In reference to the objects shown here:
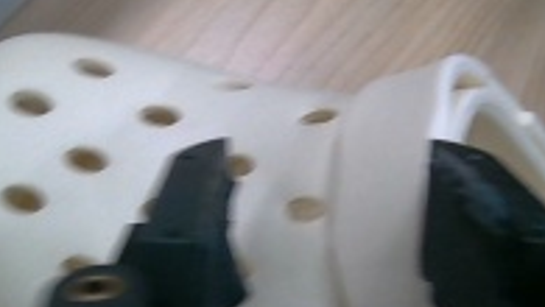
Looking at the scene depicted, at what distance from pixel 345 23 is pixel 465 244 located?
189 millimetres

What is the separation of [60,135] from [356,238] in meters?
0.08

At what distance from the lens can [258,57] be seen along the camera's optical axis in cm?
24.6

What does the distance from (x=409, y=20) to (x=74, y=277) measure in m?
0.23

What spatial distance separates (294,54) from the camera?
0.25 metres

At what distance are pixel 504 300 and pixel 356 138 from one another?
56 mm

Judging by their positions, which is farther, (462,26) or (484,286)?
(462,26)

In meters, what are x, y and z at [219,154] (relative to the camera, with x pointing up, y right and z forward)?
(0.000, -0.009, 0.103)

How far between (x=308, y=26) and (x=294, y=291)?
0.16 metres

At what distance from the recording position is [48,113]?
0.15m

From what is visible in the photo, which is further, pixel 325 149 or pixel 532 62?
pixel 532 62

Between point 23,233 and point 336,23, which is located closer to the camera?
point 23,233

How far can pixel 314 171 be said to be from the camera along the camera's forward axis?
135 millimetres

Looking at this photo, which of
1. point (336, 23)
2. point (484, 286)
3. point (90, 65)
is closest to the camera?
point (484, 286)

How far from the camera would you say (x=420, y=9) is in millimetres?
273

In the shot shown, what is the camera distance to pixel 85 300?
0.224 ft

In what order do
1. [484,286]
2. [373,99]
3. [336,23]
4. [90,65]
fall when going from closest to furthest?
[484,286], [373,99], [90,65], [336,23]

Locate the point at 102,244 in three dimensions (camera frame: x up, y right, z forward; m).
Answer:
(-0.019, -0.036, 0.128)

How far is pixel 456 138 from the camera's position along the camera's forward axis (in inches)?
4.63

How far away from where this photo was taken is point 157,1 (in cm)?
24.8

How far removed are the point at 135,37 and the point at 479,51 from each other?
0.483 ft

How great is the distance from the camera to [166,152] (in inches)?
5.64

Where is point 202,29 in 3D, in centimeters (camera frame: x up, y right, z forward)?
(5.0, -2.8, 24.6)
